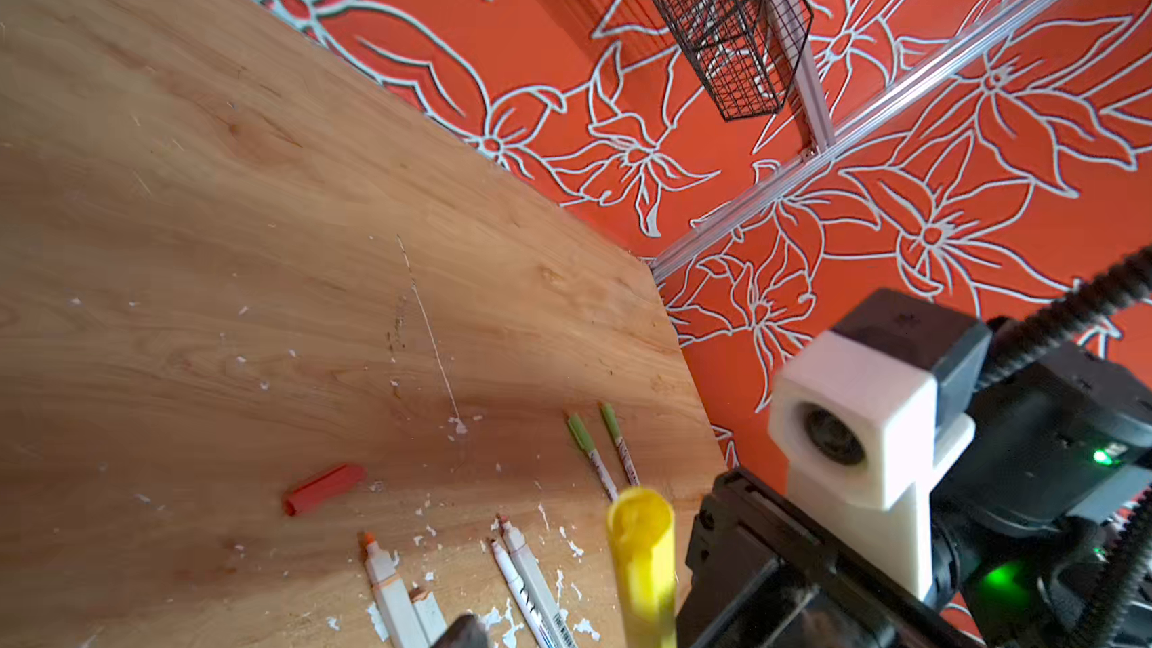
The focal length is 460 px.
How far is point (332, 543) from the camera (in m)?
0.26
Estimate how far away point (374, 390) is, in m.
0.32
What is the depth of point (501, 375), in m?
0.43
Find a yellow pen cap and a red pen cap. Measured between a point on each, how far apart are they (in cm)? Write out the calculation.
Yellow pen cap: pixel (648, 548), depth ≈ 8.3 cm
Red pen cap: pixel (327, 485), depth ≈ 25.9 cm
Offset across the image ≈ 18.1 cm
Depth offset = 25.9 − 8.3 = 17.6 cm
Distance = √(offset across the image² + depth offset²) = √(18.1² + 17.6²) = 25.2 cm
